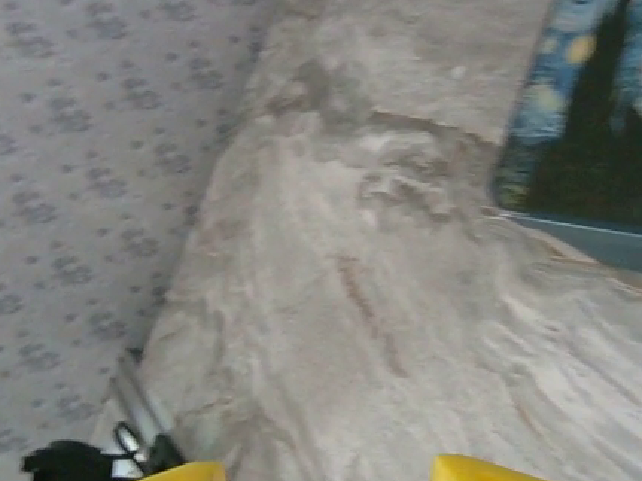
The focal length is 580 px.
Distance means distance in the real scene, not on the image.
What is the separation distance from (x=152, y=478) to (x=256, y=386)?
0.40m

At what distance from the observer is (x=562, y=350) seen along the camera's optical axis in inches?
10.60

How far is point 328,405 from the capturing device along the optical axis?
392mm

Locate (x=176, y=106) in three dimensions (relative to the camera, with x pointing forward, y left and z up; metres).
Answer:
(0.741, 0.182, 0.168)

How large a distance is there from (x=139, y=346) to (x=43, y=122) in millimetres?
304

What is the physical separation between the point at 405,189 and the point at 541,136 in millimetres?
177

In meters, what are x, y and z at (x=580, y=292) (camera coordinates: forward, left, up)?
(0.272, -0.122, -0.025)

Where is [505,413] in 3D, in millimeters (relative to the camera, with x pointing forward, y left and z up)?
(282, -91, -85)

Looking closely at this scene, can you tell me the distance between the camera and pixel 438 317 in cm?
33.8

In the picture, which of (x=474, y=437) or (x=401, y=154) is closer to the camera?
(x=474, y=437)

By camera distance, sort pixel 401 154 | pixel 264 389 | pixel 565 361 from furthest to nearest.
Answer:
pixel 264 389
pixel 401 154
pixel 565 361

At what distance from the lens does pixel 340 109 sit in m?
0.51

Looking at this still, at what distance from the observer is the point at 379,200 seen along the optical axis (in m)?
0.42

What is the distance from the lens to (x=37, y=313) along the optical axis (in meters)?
0.70

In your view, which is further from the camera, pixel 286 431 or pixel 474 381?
pixel 286 431

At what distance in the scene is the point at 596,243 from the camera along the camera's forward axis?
0.717 ft

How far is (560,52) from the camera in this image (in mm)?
231

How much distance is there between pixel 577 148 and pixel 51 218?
63.3 centimetres

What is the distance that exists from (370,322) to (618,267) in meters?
0.17

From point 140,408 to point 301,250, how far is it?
0.31 meters

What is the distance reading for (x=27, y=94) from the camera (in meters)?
0.66

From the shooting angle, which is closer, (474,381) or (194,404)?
(474,381)

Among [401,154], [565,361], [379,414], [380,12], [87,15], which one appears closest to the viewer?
[565,361]
